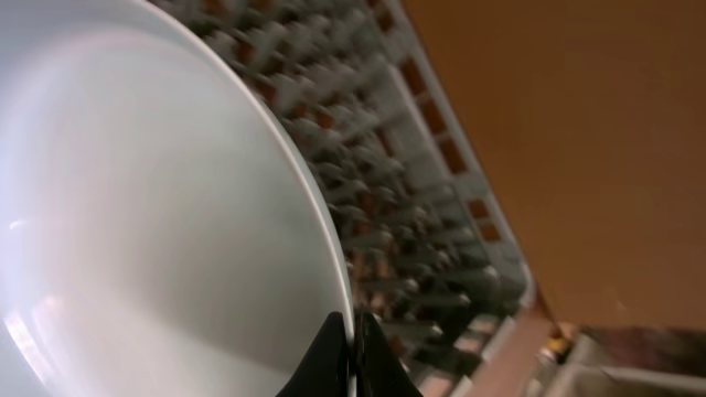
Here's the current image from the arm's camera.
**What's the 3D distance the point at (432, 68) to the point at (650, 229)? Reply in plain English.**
About 0.338 m, straight-line.

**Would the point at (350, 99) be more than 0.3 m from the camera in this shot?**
Yes.

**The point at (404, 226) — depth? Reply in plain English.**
It's 0.458 m away.

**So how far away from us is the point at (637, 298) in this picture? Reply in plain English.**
It's roughly 0.495 m from the lens.

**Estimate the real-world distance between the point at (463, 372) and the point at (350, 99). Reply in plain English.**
Looks like 0.329 m.

